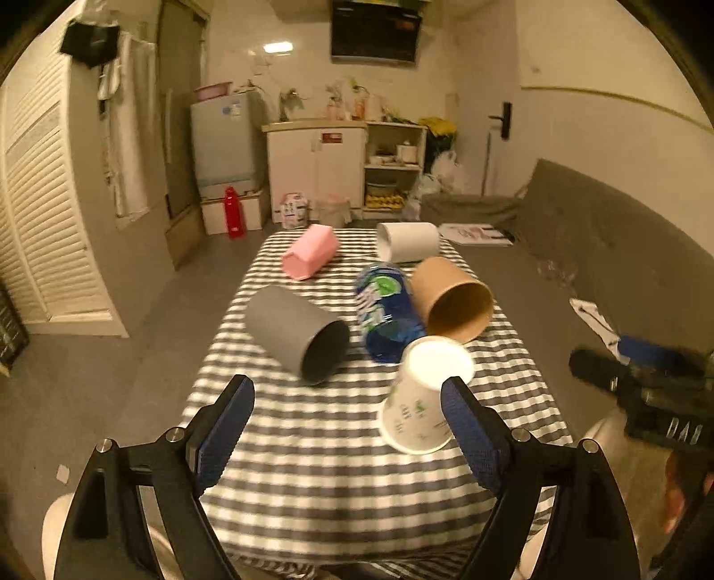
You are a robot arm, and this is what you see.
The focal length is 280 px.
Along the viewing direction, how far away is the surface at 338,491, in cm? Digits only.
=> 17.3
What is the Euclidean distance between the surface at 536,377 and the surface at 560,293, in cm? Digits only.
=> 76.8
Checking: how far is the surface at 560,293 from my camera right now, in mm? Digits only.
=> 774
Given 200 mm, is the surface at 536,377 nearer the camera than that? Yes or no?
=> No
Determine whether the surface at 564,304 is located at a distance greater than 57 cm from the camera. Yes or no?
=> Yes
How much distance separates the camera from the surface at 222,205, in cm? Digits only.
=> 181.1
